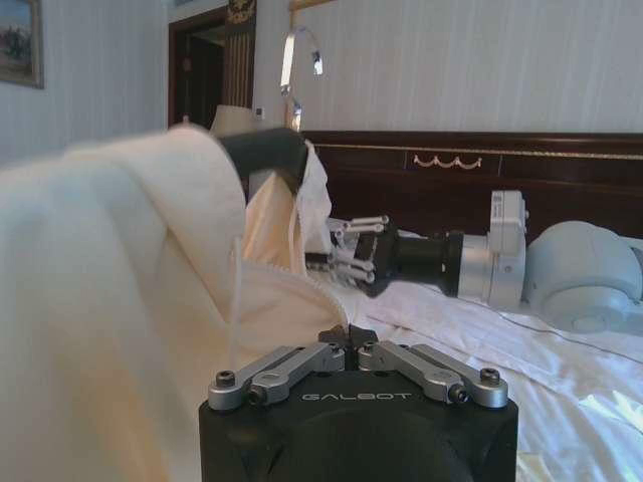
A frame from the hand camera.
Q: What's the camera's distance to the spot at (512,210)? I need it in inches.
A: 12.9 inches
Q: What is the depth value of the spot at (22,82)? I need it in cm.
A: 277.0 centimeters
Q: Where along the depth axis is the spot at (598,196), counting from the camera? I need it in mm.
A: 1576 millimeters
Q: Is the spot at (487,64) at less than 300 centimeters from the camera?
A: yes
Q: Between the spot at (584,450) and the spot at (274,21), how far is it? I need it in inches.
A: 112.0 inches
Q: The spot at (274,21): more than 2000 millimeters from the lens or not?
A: yes
